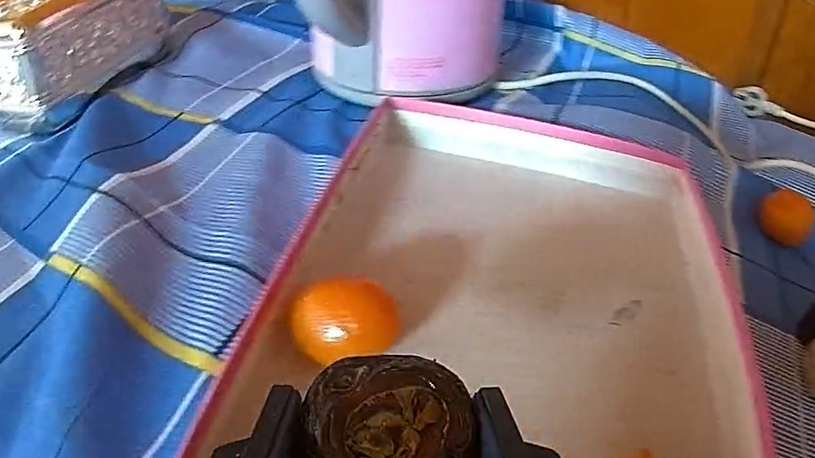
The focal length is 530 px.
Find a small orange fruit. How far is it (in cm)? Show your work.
Pixel: (337, 320)
Endpoints: (291, 330), (395, 305)
Size in pixels = √((395 - 291)² + (330 - 305)²) = 107 px
Real size ≈ 3.8 cm
Depth = focal length × real size / size in pixels = 530 × 3.8 / 107 = 18.8 cm
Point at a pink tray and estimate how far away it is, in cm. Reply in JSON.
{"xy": [557, 265], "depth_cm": 24.7}
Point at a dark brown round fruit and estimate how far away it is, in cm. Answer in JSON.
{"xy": [385, 448], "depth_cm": 10.0}
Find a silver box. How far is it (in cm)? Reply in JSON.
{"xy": [36, 56], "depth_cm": 30.4}
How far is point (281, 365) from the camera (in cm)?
18.7
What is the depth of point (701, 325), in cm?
21.5
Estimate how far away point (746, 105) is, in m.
0.423
